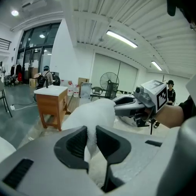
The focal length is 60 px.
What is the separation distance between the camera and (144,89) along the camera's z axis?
0.571 feet

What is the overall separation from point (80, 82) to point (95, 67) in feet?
4.144

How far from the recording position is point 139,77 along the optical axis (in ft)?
13.452

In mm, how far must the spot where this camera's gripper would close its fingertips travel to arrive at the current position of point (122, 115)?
92

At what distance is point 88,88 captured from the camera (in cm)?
284.2

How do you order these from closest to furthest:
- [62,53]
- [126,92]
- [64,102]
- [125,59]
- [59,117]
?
[59,117], [64,102], [62,53], [125,59], [126,92]

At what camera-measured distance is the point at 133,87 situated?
4454 millimetres

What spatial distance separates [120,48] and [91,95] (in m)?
3.180

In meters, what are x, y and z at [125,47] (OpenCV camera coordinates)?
(1.492, -2.503, 2.292)

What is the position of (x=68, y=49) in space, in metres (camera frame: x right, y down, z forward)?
(-1.477, -2.660, 2.307)

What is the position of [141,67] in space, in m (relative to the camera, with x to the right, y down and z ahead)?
(3.539, -2.368, 3.894)

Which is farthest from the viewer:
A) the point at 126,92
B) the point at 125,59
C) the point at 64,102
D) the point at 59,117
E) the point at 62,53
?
the point at 126,92

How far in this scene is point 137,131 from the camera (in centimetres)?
139.5

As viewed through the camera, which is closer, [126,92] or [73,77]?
[73,77]

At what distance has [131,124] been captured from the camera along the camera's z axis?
1582mm

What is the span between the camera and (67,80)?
2.602m

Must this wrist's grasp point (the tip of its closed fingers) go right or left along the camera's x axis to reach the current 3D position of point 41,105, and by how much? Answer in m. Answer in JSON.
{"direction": "left", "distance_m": 0.865}

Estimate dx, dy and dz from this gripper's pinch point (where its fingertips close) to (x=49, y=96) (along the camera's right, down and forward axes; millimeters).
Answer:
(-679, -68, 548)

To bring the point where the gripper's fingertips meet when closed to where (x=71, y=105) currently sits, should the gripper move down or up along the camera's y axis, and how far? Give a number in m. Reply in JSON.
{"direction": "down", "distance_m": 0.194}

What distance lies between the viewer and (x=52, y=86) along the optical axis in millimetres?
1030

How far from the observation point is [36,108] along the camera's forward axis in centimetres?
85.6

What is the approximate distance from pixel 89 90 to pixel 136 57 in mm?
3615

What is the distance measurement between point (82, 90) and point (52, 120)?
203.8 cm

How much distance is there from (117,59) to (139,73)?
2180 millimetres

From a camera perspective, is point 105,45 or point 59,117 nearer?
point 59,117

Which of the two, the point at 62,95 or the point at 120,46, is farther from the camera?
the point at 120,46

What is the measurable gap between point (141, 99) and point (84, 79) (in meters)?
3.249
